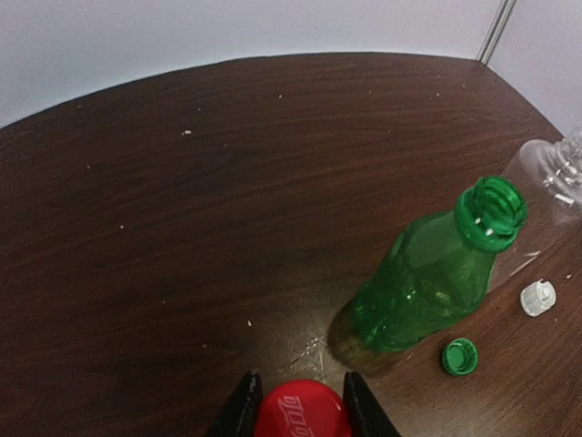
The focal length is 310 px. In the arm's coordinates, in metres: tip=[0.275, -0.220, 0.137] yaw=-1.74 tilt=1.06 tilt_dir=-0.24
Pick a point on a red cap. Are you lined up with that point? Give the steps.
Red cap: pixel (302, 409)
Where the gripper would land if lowered vertically: (302, 386)
Error right in the image ≈ -0.002 m
Error up in the image ≈ -0.008 m
Image right, in the arm's axes = (cos(yaw), sin(yaw)) = (cos(-1.74), sin(-1.74)) = (-0.168, -0.986)
Image up, in the arm's axes = (-sin(yaw), cos(yaw)) = (0.986, -0.168)
Move = error right × image right + error up × image up = -0.002 × (-0.168, -0.986) + (-0.008) × (0.986, -0.168) = (-0.008, 0.003) m
Target = tip + move = (0.275, -0.220) + (-0.008, 0.003) = (0.267, -0.217) m
Length of the move = √((-0.008)² + 0.003²) = 0.009 m
Lined up (within 0.02 m)? 0.009 < 0.02, so yes
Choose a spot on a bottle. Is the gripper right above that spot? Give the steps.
Bottle: pixel (429, 282)
Where the gripper would land if lowered vertically: (302, 386)
Error right in the image ≈ 0.063 m
Error up in the image ≈ 0.047 m
Image right, in the arm's axes = (cos(yaw), sin(yaw)) = (cos(-1.74), sin(-1.74)) = (-0.168, -0.986)
Image up, in the arm's axes = (-sin(yaw), cos(yaw)) = (0.986, -0.168)
Move = error right × image right + error up × image up = 0.063 × (-0.168, -0.986) + 0.047 × (0.986, -0.168) = (0.036, -0.070) m
Target = tip + move = (0.275, -0.220) + (0.036, -0.070) = (0.311, -0.290) m
Length of the move = √(0.036² + (-0.070)²) = 0.079 m
Lined up (within 0.02 m)? 0.079 ≥ 0.02, so no
